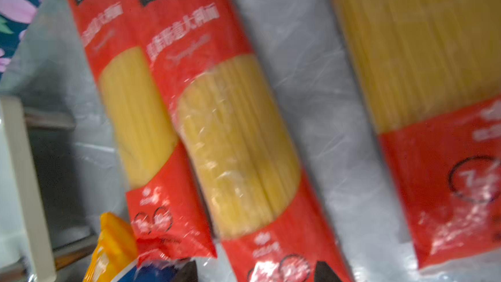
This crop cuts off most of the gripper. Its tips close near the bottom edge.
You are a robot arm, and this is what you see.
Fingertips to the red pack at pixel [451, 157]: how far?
4.3 in
